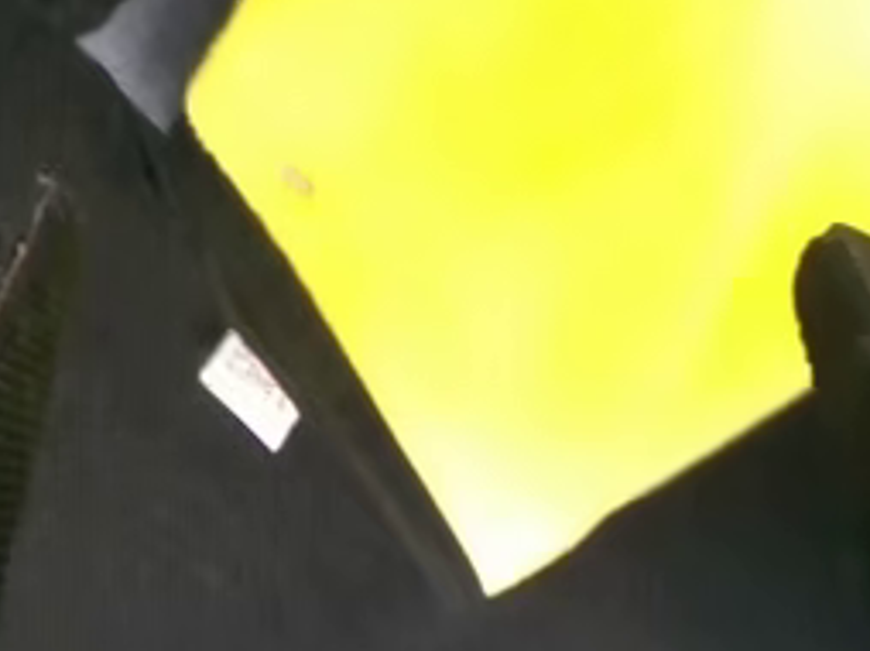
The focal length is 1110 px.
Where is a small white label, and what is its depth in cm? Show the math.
Location: (248, 388)
Edge pixels: (213, 352), (291, 430)
Size in the image = sqrt((291 - 213)**2 + (430 - 352)**2) = 110 px
Real size ~ 2.4 cm
Depth = focal length * real size / size in the image = 1110 * 2.4 / 110 = 24.2 cm
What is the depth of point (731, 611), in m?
0.25
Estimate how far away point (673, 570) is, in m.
0.25
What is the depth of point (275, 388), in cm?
23.7
